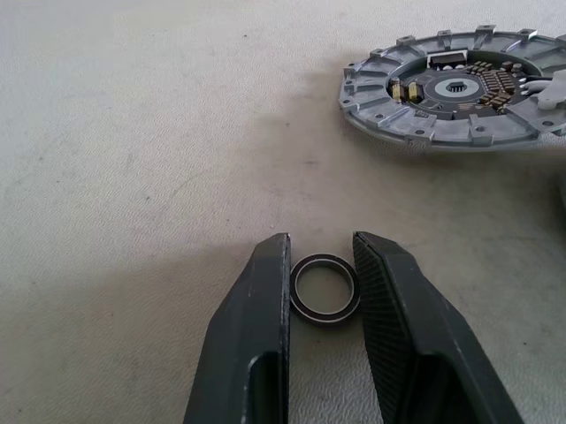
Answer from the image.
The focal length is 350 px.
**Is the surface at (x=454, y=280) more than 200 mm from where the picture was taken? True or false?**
False

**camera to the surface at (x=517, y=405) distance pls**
76 mm

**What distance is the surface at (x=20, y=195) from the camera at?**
120 mm

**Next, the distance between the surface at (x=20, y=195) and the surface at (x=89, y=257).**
43 mm

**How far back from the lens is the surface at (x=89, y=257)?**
103 mm

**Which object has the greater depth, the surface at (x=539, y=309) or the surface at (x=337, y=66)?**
The surface at (x=337, y=66)

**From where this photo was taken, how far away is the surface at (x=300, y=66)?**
166 mm

